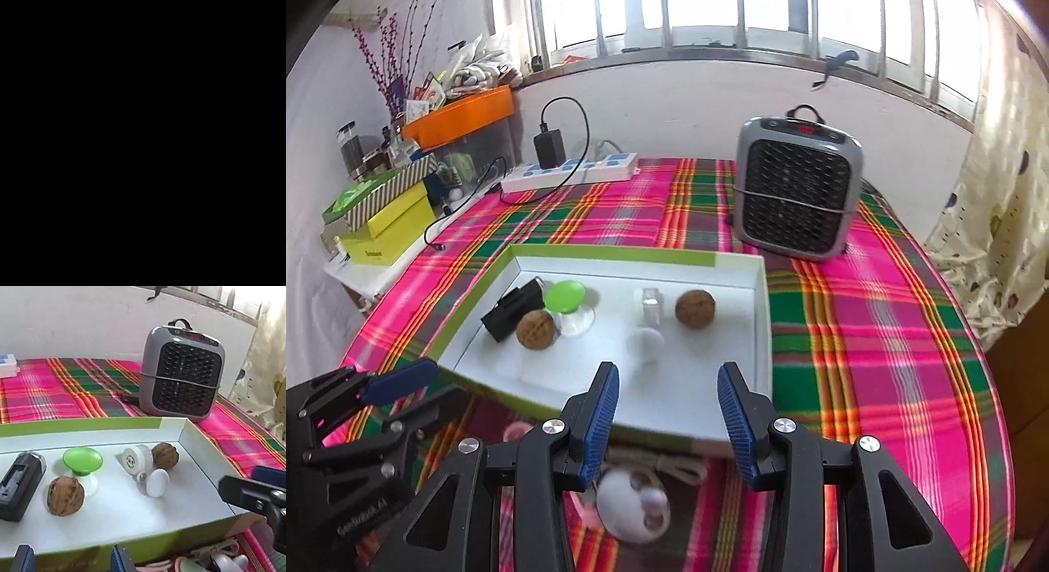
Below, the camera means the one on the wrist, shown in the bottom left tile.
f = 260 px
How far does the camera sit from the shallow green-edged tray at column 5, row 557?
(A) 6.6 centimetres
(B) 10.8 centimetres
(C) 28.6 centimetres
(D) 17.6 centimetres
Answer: B
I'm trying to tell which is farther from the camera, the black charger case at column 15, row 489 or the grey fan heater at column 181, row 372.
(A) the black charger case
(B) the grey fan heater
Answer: B
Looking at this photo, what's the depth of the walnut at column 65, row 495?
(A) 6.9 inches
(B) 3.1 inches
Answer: A
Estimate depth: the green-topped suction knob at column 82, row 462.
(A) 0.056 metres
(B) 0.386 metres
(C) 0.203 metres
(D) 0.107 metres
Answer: C
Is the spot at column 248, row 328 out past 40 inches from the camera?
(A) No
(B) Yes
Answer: A
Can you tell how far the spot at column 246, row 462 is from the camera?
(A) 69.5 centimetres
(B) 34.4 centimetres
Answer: B
